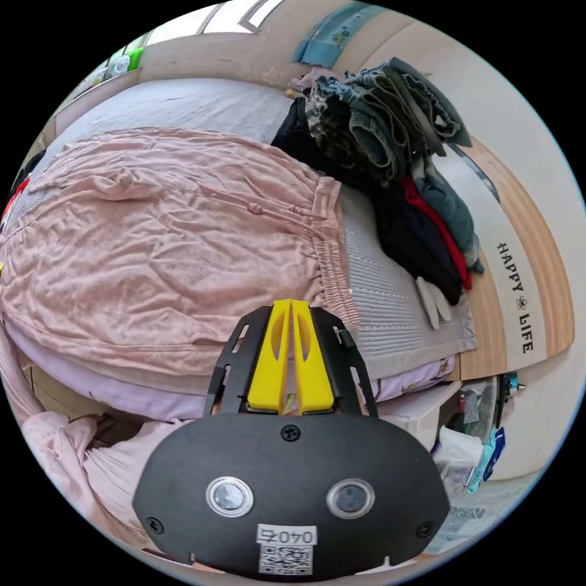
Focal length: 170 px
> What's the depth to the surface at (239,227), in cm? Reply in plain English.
The surface at (239,227) lies at roughly 22.0 cm from the camera.
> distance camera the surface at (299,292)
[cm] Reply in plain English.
The distance between the camera and the surface at (299,292) comes out to 21.4 cm.
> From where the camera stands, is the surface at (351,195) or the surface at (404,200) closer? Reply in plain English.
Between the surface at (351,195) and the surface at (404,200), the lens is nearest to the surface at (404,200).
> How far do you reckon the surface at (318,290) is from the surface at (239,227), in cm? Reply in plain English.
The distance of the surface at (318,290) from the surface at (239,227) is about 14.1 cm.
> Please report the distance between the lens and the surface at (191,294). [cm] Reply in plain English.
The z-distance from the camera to the surface at (191,294) is 17.0 cm.
